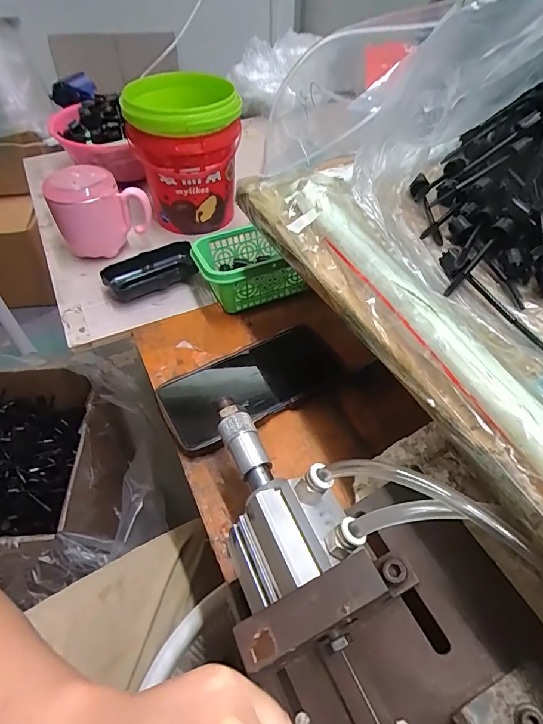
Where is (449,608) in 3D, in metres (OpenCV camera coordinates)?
(0.098, 0.136, 0.229)

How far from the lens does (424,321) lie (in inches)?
9.04

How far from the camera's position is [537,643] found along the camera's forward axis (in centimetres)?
20.7

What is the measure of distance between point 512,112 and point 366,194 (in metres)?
0.203

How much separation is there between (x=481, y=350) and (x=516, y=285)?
0.086 m

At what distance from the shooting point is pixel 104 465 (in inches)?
27.34

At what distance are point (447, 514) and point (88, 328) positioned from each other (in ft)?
1.276

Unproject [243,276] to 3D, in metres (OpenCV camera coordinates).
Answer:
(-0.028, -0.084, 0.409)

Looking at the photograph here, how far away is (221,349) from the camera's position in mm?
423

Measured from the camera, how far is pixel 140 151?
49.0 cm

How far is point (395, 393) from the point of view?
0.383 meters

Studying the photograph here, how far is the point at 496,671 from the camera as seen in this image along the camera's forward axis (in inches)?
8.19

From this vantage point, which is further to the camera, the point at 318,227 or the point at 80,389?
the point at 80,389

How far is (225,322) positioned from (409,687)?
33.7 centimetres

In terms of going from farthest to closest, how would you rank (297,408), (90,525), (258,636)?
1. (90,525)
2. (297,408)
3. (258,636)

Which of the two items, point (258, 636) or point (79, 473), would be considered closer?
point (258, 636)

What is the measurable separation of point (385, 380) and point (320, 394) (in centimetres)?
6.2

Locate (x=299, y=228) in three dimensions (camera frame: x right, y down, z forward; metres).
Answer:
(0.021, -0.101, 0.315)

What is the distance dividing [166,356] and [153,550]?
227mm

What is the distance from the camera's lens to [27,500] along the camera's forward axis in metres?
0.697

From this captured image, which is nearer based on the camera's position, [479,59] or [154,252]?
[479,59]

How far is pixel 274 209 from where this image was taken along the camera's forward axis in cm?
33.7

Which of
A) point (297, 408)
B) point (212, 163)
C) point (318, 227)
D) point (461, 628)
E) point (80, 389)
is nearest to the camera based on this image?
point (461, 628)
